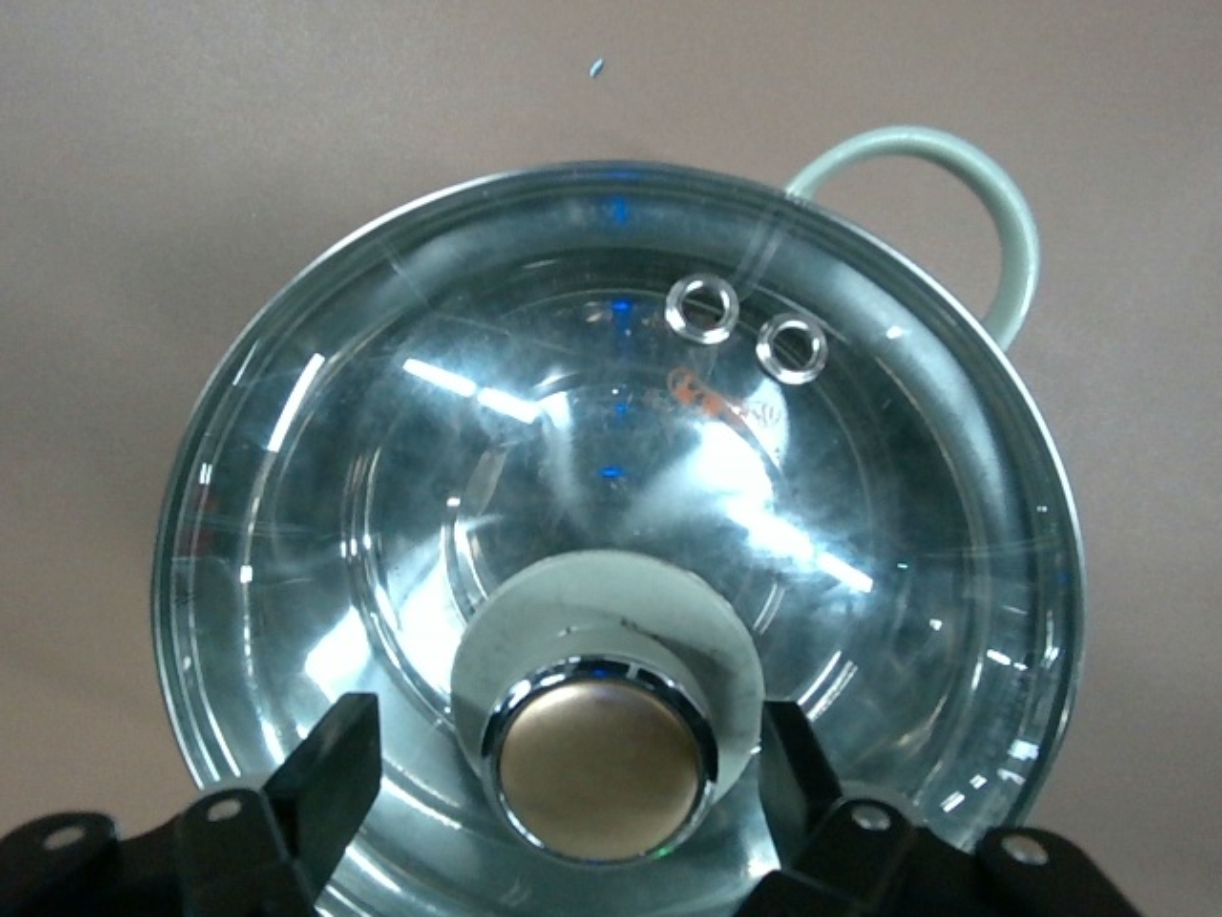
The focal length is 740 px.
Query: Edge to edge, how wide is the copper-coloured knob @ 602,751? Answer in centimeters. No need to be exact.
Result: 4 cm.
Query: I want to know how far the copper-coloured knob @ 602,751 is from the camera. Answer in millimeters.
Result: 133 mm.
